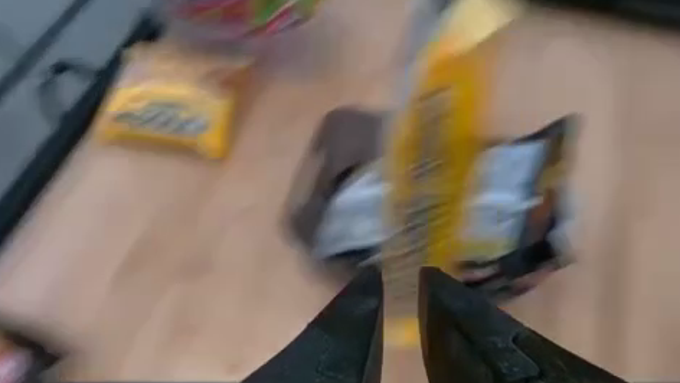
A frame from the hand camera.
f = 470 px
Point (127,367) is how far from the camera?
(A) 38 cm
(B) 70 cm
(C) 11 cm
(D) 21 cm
(A)
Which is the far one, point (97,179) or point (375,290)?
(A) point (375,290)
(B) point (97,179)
(B)
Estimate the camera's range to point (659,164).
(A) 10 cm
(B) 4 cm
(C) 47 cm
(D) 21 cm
(C)
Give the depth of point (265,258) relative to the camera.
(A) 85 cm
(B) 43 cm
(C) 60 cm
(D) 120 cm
(B)
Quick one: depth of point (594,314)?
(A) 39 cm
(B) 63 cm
(A)
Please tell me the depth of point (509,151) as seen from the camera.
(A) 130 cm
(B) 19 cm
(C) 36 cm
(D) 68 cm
(C)
